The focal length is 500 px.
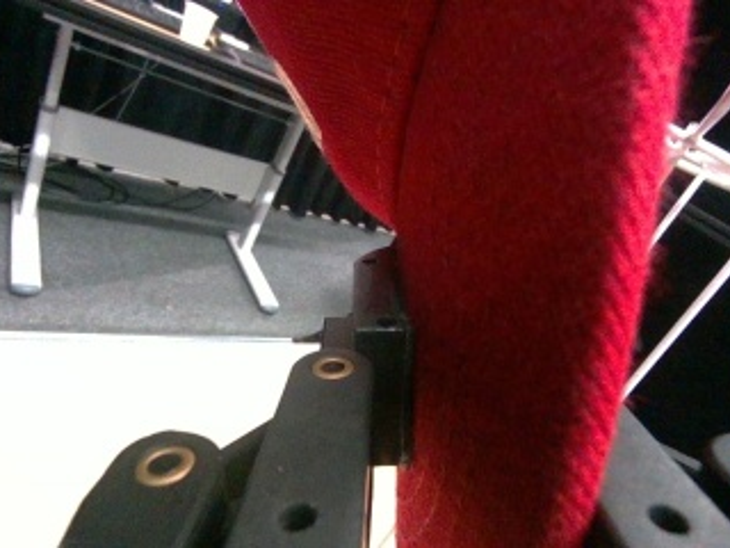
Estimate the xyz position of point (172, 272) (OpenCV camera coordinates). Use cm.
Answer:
(-64.4, -0.4, 165.4)

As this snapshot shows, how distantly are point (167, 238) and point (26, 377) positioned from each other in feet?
4.831

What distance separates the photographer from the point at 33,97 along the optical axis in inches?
68.21

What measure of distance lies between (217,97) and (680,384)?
1727 mm

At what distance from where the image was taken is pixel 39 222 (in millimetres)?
1556

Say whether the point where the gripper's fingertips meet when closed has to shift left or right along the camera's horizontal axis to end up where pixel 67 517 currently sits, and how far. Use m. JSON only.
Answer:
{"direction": "left", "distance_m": 0.222}

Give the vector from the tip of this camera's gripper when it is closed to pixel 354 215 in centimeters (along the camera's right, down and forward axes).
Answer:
(-6.7, -32.7, 261.7)

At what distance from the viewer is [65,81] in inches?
63.68

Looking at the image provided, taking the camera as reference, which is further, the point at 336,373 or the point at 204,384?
the point at 204,384

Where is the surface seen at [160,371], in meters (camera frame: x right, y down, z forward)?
(-0.207, 0.098, 0.501)

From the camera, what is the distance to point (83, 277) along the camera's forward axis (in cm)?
144.4

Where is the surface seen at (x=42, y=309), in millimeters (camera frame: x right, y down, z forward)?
(-835, 92, 1276)

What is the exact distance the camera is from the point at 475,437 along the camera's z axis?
68 millimetres

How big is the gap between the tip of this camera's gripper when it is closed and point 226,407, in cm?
43.6

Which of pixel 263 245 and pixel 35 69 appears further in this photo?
pixel 263 245

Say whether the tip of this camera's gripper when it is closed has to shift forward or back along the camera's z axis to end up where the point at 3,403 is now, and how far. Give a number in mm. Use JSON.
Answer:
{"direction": "forward", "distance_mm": 282}

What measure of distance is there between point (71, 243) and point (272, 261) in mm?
729

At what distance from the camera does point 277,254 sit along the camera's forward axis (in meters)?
2.099

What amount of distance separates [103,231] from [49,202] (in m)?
0.207

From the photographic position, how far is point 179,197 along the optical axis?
83.31 inches

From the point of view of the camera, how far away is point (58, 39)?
1259 millimetres

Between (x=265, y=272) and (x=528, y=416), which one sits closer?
(x=528, y=416)

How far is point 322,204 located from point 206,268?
0.946m

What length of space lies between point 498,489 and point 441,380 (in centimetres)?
1.8

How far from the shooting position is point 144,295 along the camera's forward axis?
1498mm

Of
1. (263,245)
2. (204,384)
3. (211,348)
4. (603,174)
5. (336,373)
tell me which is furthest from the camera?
(263,245)

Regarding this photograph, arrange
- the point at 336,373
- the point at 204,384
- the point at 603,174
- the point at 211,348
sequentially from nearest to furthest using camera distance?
the point at 603,174, the point at 336,373, the point at 204,384, the point at 211,348
